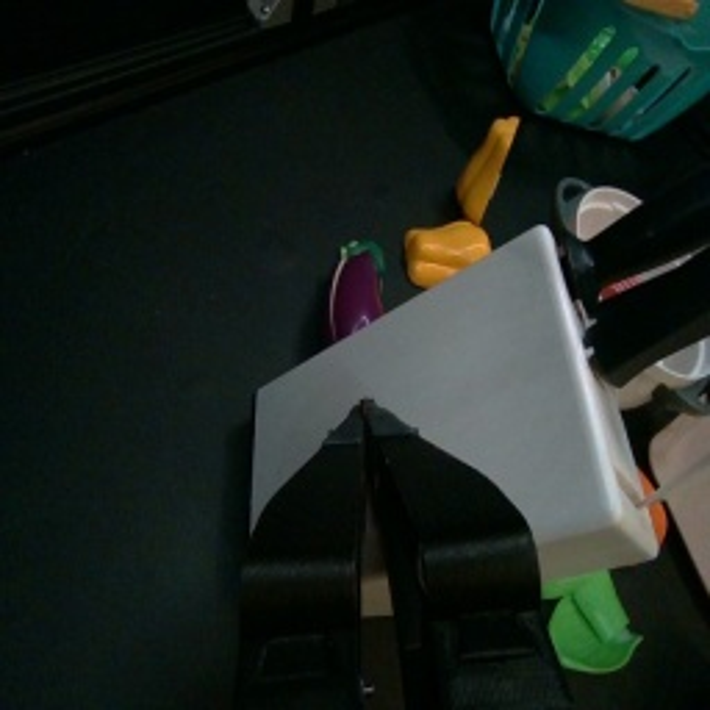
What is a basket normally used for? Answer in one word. Storage
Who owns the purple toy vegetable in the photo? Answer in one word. Unknown
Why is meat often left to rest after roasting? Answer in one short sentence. Resting helps the meat keep its juices when it is cut.
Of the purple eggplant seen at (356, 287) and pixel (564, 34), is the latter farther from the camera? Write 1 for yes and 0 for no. 1
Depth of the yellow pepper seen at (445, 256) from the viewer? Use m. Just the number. 0.288
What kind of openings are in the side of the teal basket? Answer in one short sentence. The basket has long, narrow slots in its side.
